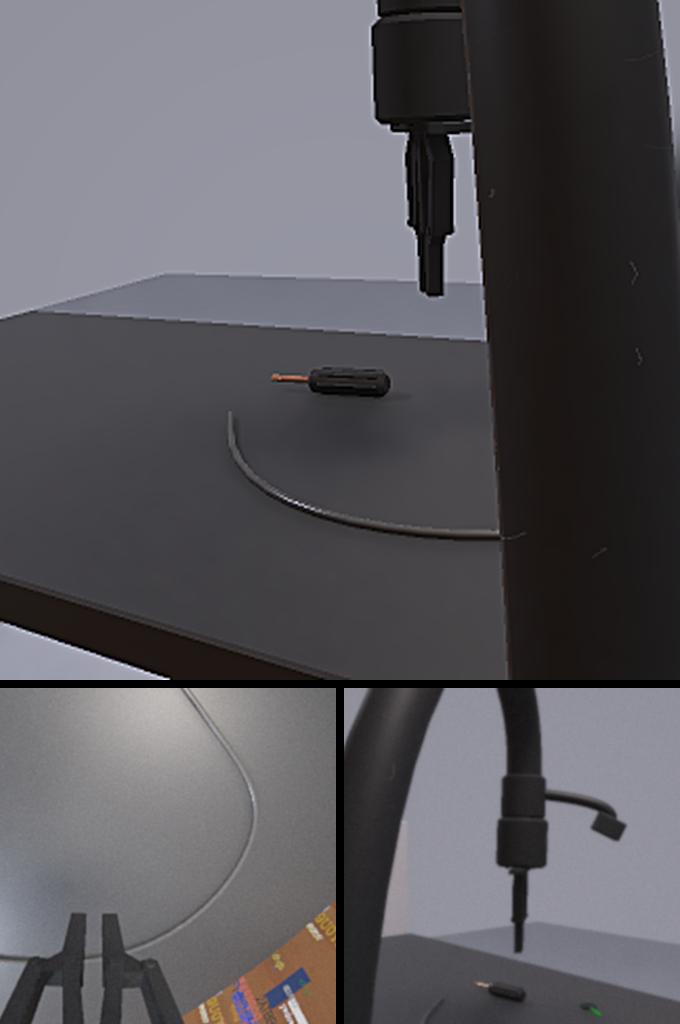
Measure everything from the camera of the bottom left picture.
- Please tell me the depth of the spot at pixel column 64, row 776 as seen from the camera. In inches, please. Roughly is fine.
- It's roughly 9 in from the lens.
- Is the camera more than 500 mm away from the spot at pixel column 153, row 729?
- no
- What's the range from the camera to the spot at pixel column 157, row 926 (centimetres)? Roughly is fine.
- The spot at pixel column 157, row 926 sits about 31 cm away.
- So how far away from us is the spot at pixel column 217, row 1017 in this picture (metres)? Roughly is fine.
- Somewhere near 0.67 m.
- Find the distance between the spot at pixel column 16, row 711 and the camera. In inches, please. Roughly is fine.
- Looks like 8 in.
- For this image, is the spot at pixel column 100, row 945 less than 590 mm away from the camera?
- yes
